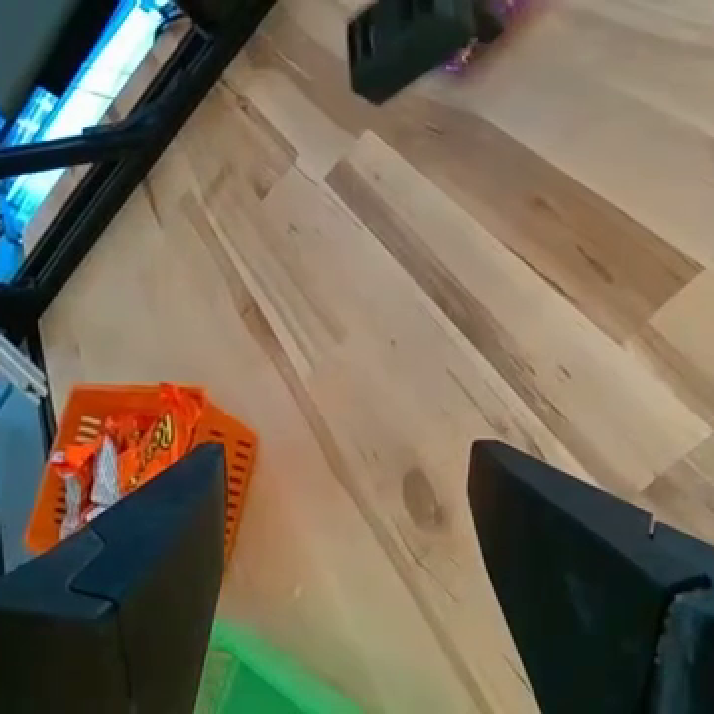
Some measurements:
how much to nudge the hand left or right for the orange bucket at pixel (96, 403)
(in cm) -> left: 15.1 centimetres
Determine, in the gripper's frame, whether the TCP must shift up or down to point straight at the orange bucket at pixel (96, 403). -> down
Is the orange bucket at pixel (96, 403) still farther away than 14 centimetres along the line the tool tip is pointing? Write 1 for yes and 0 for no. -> 1
